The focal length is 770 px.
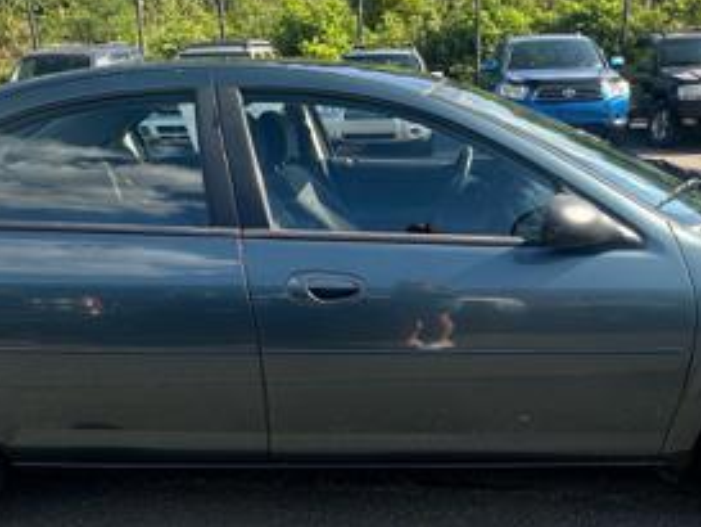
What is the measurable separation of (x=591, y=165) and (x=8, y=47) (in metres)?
24.8

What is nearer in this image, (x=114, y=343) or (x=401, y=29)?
(x=114, y=343)

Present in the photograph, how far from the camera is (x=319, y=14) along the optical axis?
20110 millimetres

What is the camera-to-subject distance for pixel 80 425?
2623 millimetres

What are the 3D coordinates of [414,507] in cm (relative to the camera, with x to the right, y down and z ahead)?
(24, 90, 278)

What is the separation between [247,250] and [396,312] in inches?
19.9

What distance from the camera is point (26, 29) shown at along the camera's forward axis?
24692 millimetres

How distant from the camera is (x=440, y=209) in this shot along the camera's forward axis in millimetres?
2730

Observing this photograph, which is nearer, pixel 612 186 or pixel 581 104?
pixel 612 186

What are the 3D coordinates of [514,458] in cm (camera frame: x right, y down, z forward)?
(56, 66, 253)

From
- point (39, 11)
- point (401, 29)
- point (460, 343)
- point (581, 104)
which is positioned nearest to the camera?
point (460, 343)

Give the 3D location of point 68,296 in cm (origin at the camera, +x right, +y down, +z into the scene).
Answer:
(-87, 11, 246)

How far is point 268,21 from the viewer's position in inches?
824

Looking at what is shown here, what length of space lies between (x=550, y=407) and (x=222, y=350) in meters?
1.06

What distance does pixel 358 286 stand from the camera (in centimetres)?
237

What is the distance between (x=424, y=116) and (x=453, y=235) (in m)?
0.42

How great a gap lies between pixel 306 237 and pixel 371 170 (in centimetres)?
73

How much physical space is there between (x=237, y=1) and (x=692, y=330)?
23.0 m

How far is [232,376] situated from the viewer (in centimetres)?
248

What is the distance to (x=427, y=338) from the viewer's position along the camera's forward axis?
238cm

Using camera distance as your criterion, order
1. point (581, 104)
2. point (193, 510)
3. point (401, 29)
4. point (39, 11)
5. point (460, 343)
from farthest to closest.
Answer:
1. point (39, 11)
2. point (401, 29)
3. point (581, 104)
4. point (193, 510)
5. point (460, 343)

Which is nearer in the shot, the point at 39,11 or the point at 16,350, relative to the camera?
the point at 16,350

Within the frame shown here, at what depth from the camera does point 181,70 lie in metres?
2.67
